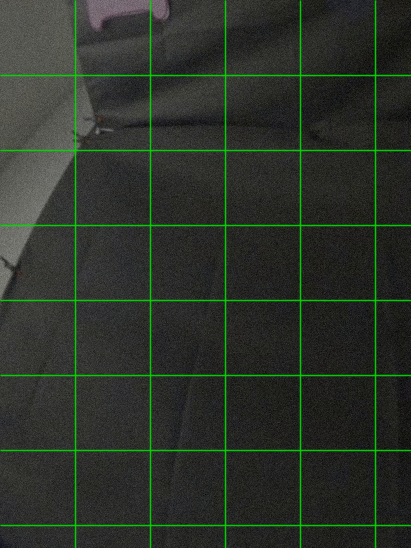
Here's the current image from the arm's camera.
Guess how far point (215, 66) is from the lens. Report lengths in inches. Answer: About 39.5 inches.
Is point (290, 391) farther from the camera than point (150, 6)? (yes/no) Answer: No.
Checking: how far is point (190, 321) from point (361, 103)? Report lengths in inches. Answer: About 30.5 inches.
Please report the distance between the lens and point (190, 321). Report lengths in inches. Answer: About 33.9 inches.
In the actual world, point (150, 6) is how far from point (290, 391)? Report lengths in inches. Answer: About 42.1 inches.
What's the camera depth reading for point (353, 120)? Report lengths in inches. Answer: About 38.3 inches.
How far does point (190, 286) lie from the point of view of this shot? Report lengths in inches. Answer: About 35.9 inches.
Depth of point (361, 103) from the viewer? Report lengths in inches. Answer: About 36.4 inches.
